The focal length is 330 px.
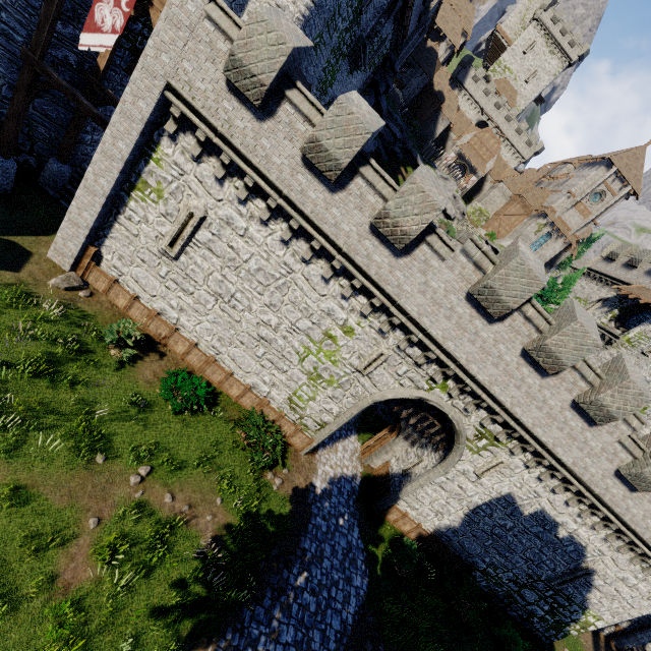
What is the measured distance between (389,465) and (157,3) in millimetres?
21203

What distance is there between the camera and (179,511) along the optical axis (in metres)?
10.1

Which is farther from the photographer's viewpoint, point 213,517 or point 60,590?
point 213,517

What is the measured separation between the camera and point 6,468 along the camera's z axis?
805cm

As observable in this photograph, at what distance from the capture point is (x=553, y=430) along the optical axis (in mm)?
12805

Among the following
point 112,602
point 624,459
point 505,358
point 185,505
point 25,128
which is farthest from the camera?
point 25,128

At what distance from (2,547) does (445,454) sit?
1519 cm

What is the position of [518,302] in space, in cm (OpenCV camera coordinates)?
(622, -74, 1051)

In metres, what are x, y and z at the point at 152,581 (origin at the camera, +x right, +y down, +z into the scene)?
(-4.55, 6.71, 8.54)

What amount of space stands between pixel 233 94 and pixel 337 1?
10039 mm

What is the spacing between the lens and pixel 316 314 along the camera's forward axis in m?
12.8

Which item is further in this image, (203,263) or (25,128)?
(25,128)

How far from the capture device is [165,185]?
11.6 metres

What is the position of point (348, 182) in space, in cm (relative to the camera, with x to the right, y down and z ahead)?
(72, -452, 1029)

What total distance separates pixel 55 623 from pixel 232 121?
13351 mm

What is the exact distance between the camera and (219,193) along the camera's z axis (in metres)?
11.4

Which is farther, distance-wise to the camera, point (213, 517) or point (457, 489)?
point (457, 489)

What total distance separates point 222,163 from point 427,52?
44.9 meters

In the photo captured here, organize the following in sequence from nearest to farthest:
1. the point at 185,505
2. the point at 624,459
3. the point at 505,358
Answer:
the point at 185,505 → the point at 505,358 → the point at 624,459

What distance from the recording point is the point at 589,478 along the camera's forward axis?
13.5 metres

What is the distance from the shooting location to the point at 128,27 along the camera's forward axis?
13469 millimetres

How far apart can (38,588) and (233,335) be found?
28.8 feet

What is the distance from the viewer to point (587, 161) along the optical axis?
45656 millimetres
